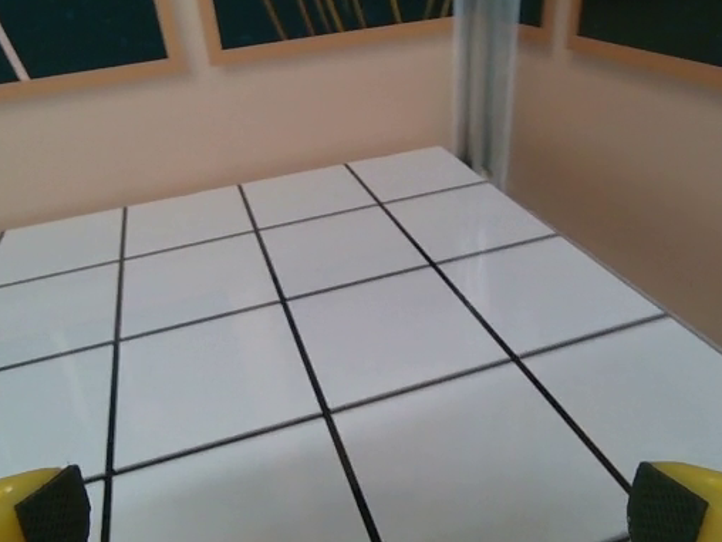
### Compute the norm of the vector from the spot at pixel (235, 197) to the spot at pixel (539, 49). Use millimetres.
283mm

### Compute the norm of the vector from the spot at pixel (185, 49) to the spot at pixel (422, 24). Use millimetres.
208mm

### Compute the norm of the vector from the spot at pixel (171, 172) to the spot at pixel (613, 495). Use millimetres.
420mm

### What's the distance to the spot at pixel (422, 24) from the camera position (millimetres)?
506mm

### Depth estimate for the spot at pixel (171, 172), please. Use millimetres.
492mm

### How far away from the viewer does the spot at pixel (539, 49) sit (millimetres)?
473mm

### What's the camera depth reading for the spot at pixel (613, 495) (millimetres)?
218mm

